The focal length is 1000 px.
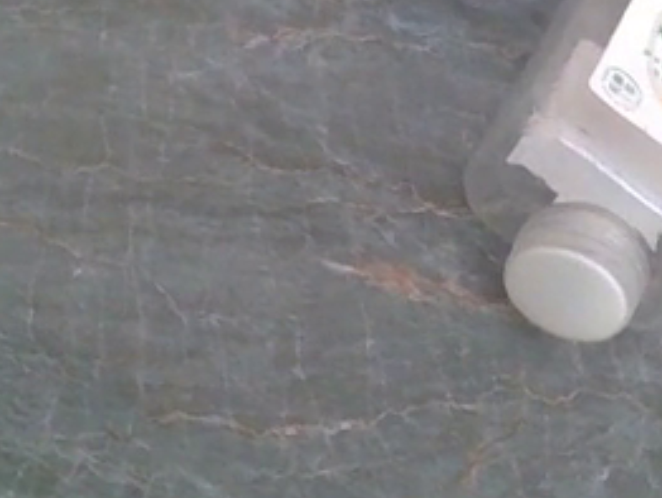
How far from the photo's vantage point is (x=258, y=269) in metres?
0.29

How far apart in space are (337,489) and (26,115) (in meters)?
0.14

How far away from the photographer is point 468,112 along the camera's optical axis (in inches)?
13.79

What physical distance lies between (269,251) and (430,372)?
59 millimetres

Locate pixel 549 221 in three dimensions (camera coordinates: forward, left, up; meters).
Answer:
(0.291, -0.065, 0.008)

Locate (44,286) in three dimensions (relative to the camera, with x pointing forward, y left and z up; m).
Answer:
(0.263, 0.075, -0.010)

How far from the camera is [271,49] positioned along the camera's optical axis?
13.02 inches

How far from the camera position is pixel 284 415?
0.892 feet

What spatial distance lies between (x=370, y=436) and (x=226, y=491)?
44mm

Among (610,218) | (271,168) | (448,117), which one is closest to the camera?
(610,218)

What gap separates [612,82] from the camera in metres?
0.31

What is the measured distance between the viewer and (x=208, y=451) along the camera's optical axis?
26.0 centimetres

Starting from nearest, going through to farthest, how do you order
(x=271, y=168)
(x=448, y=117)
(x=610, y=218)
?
(x=610, y=218) < (x=271, y=168) < (x=448, y=117)

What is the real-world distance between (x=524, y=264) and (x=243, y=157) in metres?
0.09

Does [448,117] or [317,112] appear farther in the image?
[448,117]

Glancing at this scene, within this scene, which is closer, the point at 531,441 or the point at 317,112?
the point at 531,441

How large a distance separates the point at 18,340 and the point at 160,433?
4.3cm

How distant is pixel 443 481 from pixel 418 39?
16.1 centimetres

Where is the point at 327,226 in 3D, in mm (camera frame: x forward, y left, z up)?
(305, 1, 7)

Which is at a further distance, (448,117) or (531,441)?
(448,117)

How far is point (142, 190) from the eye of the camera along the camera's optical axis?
288 millimetres

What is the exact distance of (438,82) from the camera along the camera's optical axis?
0.35 m

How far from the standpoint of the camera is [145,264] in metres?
0.28
